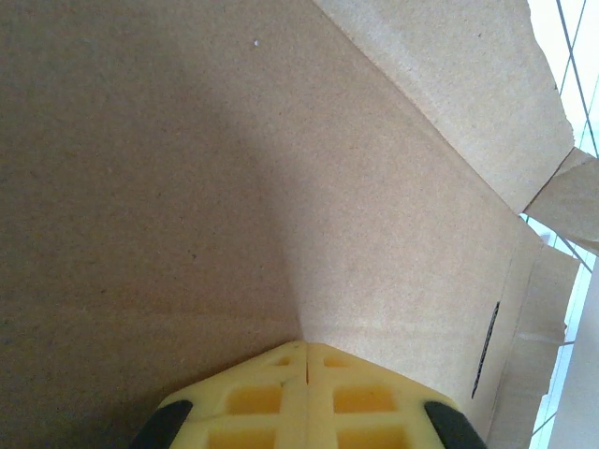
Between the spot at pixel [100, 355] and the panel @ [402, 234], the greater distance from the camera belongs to the panel @ [402, 234].
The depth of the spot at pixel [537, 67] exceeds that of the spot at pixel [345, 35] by 2.9 inches.
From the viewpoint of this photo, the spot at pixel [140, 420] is 2.7 inches away.
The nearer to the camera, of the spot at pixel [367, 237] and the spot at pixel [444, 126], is the spot at pixel [367, 237].
